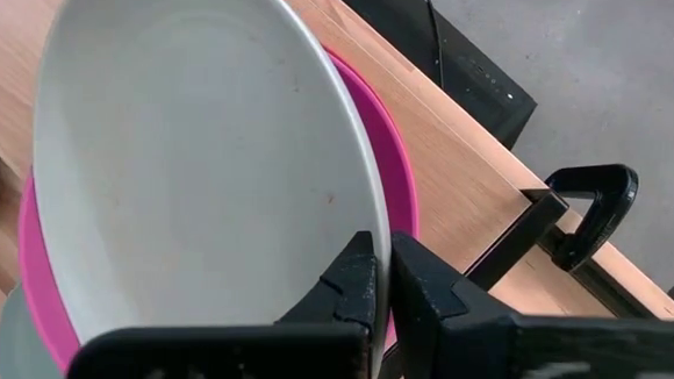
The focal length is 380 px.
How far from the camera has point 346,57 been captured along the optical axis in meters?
0.208

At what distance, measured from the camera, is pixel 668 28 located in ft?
3.571

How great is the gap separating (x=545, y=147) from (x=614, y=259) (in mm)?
924

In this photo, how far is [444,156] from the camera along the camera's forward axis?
201 millimetres

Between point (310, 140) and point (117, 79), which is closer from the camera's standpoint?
point (310, 140)

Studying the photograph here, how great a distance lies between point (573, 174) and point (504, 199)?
0.741 ft

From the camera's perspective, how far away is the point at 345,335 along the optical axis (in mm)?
35

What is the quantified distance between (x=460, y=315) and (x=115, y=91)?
6.82 inches

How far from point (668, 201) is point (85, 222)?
1.424 meters

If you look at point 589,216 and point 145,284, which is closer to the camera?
point 145,284

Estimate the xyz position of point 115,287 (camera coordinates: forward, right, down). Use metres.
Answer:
(0.187, -0.109, 0.048)

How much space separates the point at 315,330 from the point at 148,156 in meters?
0.163

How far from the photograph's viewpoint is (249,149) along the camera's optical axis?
0.464ft

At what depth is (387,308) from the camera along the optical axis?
0.304ft

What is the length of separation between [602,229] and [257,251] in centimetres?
27.7

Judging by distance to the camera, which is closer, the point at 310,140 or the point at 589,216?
the point at 310,140

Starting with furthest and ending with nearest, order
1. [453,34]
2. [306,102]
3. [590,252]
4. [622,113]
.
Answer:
[622,113] > [453,34] > [590,252] > [306,102]

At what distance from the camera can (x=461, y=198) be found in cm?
19.9

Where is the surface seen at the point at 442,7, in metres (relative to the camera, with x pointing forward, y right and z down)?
(1.174, 0.334, -0.577)

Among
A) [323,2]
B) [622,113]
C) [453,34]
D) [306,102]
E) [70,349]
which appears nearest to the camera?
[306,102]

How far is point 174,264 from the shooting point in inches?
6.84

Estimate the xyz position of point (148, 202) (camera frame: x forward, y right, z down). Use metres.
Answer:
(0.178, -0.088, 0.006)

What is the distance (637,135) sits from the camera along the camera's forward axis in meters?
1.096
